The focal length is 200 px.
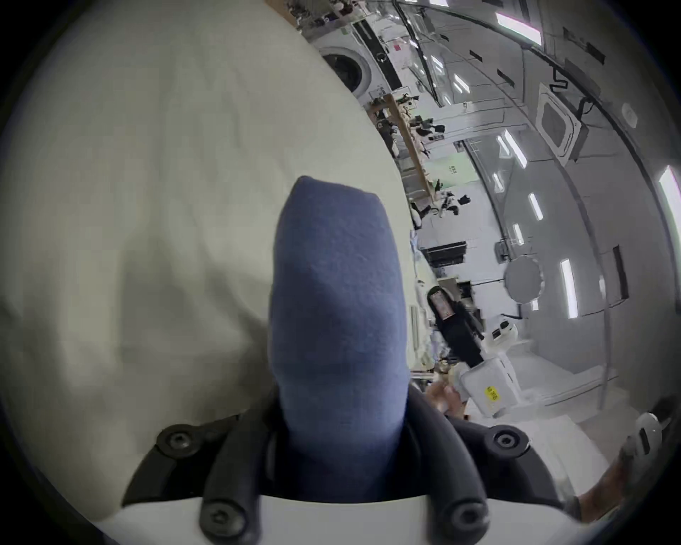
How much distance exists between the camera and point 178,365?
95mm

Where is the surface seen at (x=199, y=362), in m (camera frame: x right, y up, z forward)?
(-0.097, -0.062, 0.109)

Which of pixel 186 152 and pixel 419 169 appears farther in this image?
pixel 419 169

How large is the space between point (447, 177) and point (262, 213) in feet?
18.14

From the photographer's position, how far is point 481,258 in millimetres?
4927

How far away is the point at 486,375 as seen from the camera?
203mm

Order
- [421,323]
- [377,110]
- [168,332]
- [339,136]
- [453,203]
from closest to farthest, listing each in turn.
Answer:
1. [168,332]
2. [339,136]
3. [421,323]
4. [377,110]
5. [453,203]

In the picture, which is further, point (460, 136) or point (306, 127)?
point (460, 136)

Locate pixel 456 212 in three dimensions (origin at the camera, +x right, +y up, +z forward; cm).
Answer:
(240.2, 126.8, 363.9)

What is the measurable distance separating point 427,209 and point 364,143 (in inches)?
154.23

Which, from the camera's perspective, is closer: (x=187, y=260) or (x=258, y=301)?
(x=187, y=260)

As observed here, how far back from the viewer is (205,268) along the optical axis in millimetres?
126

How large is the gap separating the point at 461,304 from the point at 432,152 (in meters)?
7.01

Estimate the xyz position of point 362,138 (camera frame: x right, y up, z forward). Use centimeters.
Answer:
(7.5, 46.4, 59.7)

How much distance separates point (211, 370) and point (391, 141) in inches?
182.85

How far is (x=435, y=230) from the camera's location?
4.70m

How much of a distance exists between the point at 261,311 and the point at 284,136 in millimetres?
229

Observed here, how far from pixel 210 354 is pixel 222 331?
20 millimetres

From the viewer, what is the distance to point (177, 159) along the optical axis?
0.11 meters

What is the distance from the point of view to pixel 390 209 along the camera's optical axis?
27.01 inches

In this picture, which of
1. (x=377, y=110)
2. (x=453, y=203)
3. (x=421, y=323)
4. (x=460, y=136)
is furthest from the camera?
(x=460, y=136)

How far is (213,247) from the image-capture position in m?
0.13

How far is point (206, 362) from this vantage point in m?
0.11
